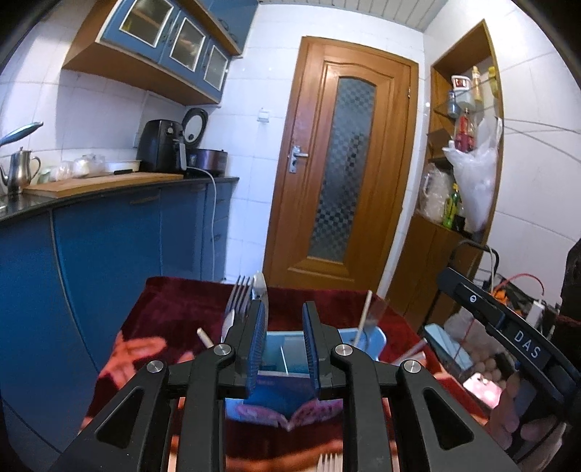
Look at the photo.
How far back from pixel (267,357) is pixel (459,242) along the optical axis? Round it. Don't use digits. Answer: Ten inches.
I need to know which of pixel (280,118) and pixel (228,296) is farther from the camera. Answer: Pixel (280,118).
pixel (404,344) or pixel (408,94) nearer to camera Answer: Pixel (404,344).
